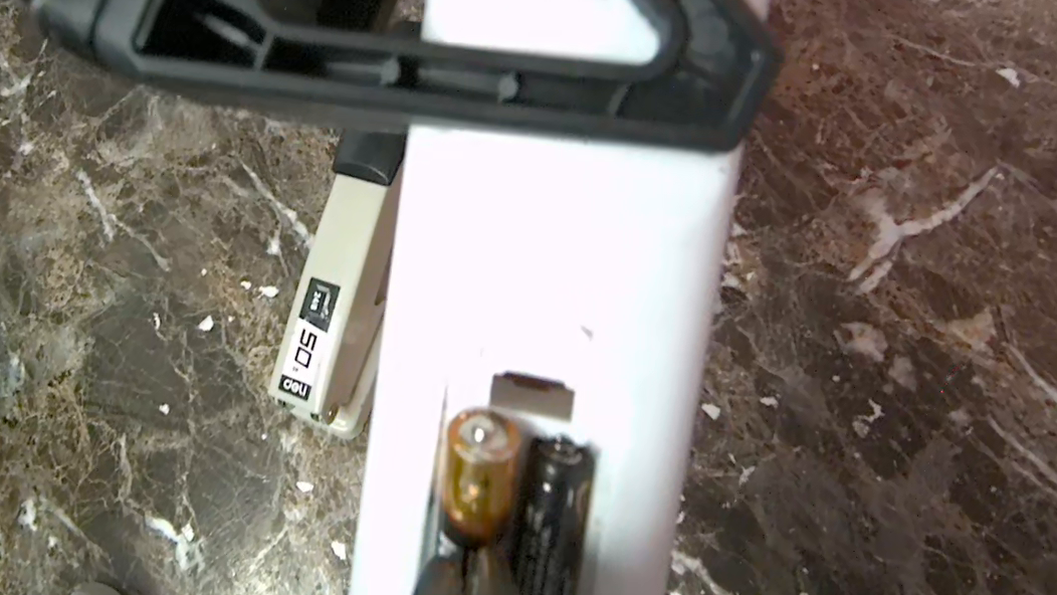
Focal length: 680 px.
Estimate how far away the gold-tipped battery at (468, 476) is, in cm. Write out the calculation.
Actual span ≈ 1.1 cm
Edge pixels: (439, 473), (519, 483)
Apparent span = √((519 − 439)² + (483 − 473)²) = 81 px
Depth = focal length × actual span / apparent span = 680 × 1.1 / 81 = 9.2 cm
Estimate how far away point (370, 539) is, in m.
0.101
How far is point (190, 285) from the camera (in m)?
0.311
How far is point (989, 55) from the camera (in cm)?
27.4
